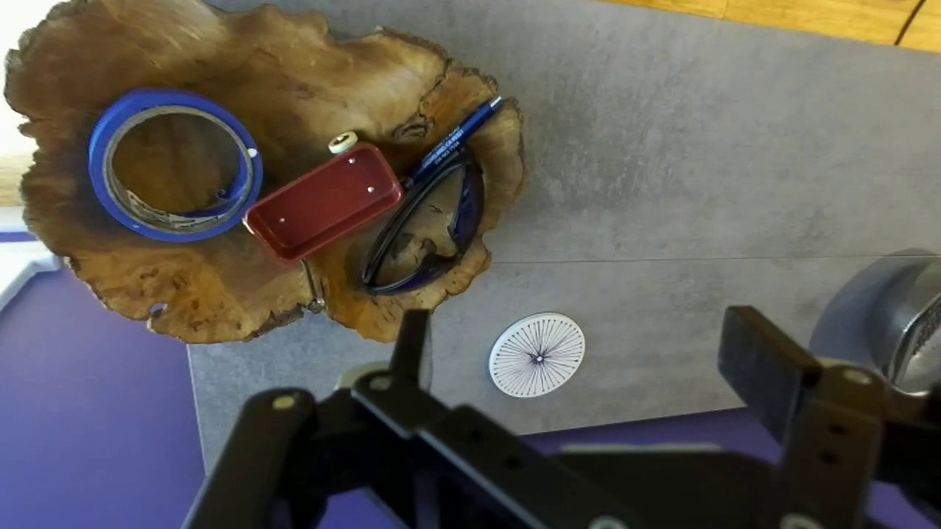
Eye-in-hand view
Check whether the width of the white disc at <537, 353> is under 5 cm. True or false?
False.
